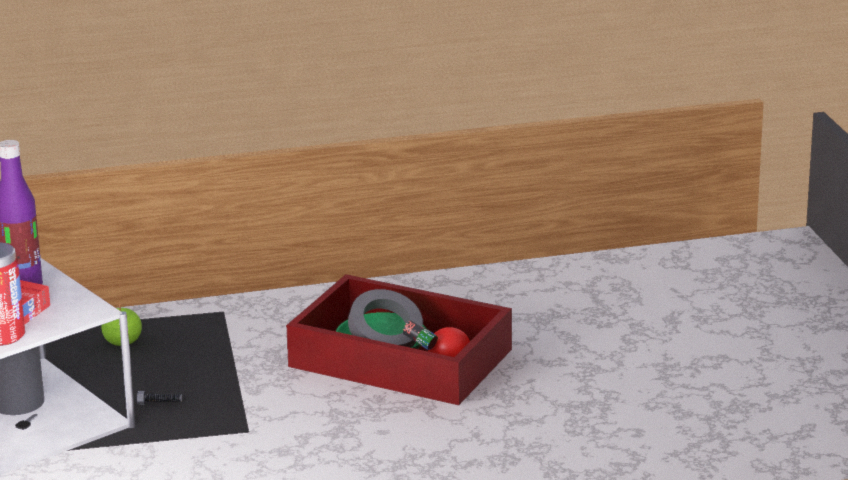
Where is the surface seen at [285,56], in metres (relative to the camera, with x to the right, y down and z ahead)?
(-0.450, -0.596, 7.218)

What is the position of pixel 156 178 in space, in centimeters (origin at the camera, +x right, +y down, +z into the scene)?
(-47.7, -11.0, 396.2)

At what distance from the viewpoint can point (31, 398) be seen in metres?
3.39

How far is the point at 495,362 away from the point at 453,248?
671 millimetres

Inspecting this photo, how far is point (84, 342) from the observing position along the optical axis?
3.62 m

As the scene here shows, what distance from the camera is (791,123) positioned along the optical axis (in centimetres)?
663.5

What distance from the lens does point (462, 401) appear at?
341.9 cm

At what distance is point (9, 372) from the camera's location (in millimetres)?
3358

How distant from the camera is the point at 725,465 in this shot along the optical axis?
127.45 inches

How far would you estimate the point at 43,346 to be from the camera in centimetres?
354.4

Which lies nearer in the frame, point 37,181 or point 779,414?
point 779,414

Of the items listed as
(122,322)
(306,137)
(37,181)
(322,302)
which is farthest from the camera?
(306,137)

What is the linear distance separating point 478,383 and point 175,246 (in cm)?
80.3

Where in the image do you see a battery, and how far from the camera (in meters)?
(420, 335), 3.457 meters

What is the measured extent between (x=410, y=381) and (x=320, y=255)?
716mm

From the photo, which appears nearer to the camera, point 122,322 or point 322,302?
point 122,322

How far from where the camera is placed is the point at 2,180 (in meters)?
3.29

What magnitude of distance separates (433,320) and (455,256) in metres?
0.58
